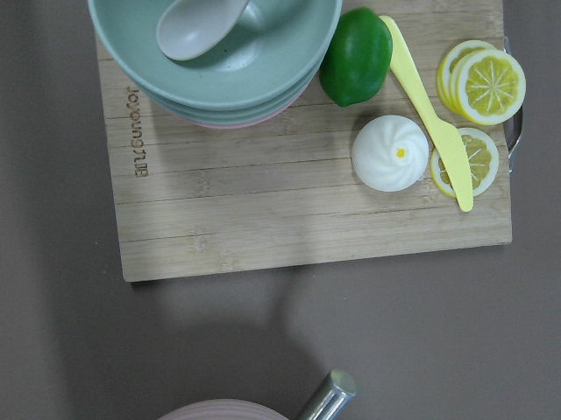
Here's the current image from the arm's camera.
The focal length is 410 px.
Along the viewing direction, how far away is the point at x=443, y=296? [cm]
Roughly 36.5cm
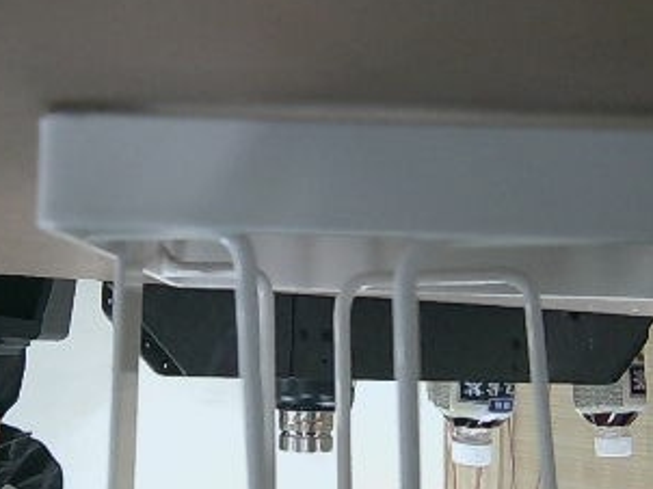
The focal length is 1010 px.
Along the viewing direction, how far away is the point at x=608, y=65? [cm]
Roughly 10.2cm
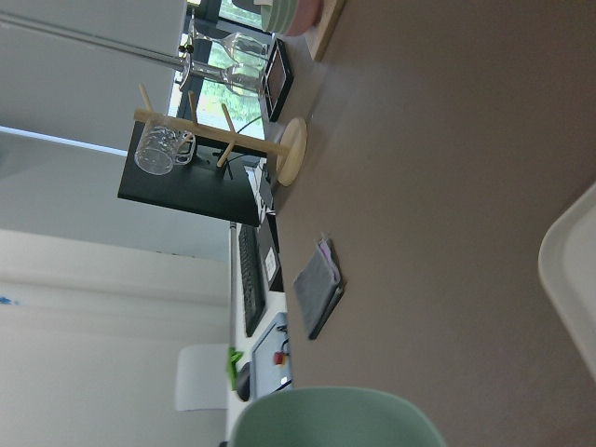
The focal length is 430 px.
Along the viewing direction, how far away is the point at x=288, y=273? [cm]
Roughly 85.9cm
